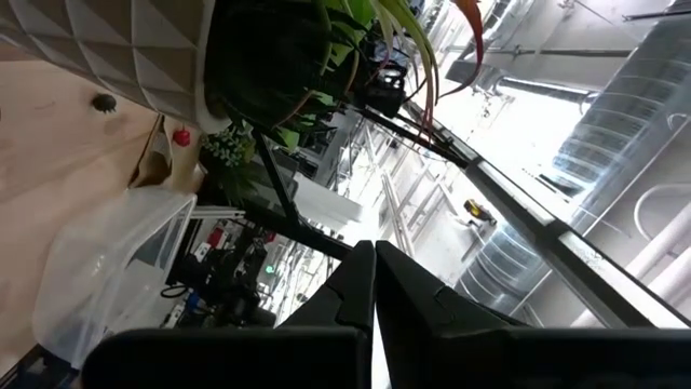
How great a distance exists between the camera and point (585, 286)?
69.85 inches

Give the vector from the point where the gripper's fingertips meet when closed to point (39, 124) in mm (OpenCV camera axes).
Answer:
(-217, -68, 122)

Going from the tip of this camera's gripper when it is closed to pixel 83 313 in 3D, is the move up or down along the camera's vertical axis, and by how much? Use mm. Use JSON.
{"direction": "down", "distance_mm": 87}

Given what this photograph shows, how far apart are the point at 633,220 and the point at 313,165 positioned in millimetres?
3184

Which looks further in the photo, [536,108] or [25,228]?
[536,108]

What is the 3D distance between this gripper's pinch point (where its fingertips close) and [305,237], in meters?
0.72

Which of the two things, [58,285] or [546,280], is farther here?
[546,280]

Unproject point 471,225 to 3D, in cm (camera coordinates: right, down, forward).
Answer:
(107.5, 24.0, 304.1)

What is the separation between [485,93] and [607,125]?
153.6 centimetres

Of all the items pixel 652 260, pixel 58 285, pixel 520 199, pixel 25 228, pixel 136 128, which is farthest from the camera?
pixel 520 199

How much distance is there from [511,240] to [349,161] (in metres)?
2.39

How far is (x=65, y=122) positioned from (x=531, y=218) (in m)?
2.40

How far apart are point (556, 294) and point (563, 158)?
81.1 cm

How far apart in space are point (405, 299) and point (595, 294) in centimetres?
210.6

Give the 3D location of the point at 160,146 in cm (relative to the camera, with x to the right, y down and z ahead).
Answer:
(-22.8, -6.2, 42.3)

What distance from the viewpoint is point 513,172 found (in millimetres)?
2591

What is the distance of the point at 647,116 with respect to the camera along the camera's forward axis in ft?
5.44

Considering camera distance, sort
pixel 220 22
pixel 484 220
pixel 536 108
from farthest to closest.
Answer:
1. pixel 484 220
2. pixel 536 108
3. pixel 220 22

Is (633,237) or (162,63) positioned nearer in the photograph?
(162,63)

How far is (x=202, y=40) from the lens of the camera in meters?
0.10

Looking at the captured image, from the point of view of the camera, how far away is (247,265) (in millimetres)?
1004

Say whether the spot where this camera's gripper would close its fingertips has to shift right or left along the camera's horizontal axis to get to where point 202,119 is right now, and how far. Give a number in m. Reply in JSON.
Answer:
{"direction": "left", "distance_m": 0.061}

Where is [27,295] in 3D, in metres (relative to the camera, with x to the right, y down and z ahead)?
(-0.288, 0.088, 0.312)

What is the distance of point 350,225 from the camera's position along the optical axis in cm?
405.7

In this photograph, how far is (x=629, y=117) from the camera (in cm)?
172.5

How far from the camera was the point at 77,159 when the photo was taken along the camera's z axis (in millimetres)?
290

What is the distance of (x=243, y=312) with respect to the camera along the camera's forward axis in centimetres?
86.3
